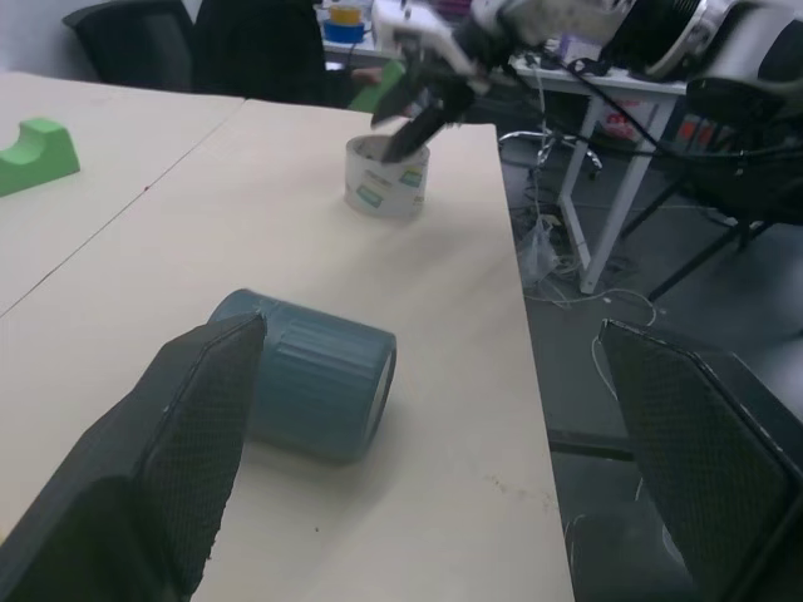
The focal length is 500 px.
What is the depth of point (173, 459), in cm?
6.3
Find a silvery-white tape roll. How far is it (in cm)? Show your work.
Location: (385, 191)
Opposite edges: (347, 175), (426, 177)
Size in the image = √((426 − 347)² + (177 − 175)²) = 79 px
Physical size ≈ 8.0 cm
Depth = focal length × physical size ÷ size in the image = 500 × 8.0 ÷ 79 = 50.6 cm
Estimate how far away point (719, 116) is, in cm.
33.4
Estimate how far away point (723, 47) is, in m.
0.315
